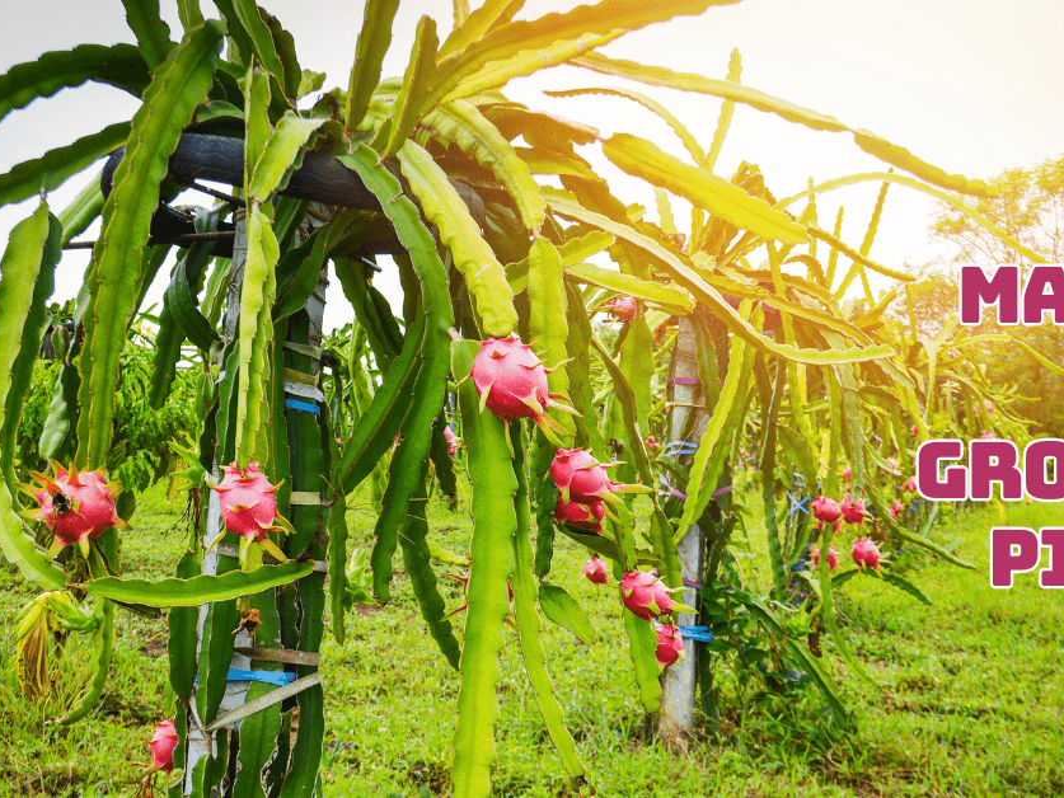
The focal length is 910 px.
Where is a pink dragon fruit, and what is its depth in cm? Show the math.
Location: (75, 506)
Edge pixels: (27, 491), (127, 525)
Apparent size = sqrt((127 - 27)^2 + (525 - 491)^2) = 106 px
Actual size ≈ 13.5 cm
Depth = focal length * actual size / apparent size = 910 * 13.5 / 106 = 115.9 cm
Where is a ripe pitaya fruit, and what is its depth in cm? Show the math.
Location: (248, 510)
Edge pixels: (237, 465), (258, 562)
Apparent size = sqrt((258 - 237)^2 + (562 - 465)^2) = 99 px
Actual size ≈ 12.0 cm
Depth = focal length * actual size / apparent size = 910 * 12.0 / 99 = 110.3 cm
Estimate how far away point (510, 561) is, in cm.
108.4
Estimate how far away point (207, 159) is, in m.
1.273
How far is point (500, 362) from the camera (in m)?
1.027
